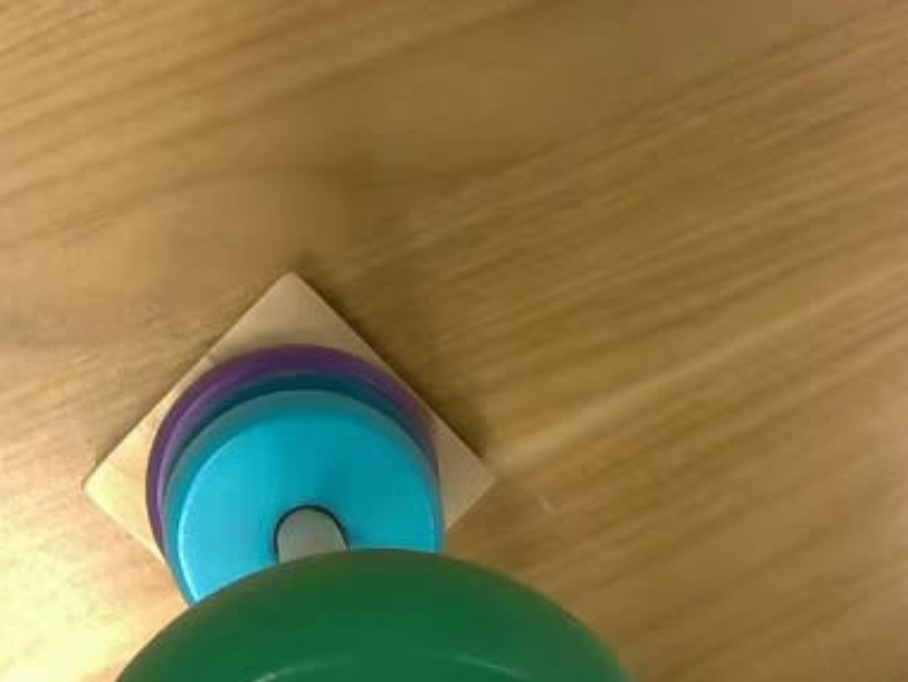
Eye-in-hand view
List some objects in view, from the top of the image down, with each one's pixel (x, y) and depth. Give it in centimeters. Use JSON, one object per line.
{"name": "blue ring", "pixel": [330, 382], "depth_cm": 22.5}
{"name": "purple ring", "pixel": [201, 401], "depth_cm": 22.7}
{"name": "blue ring", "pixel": [268, 456], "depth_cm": 20.1}

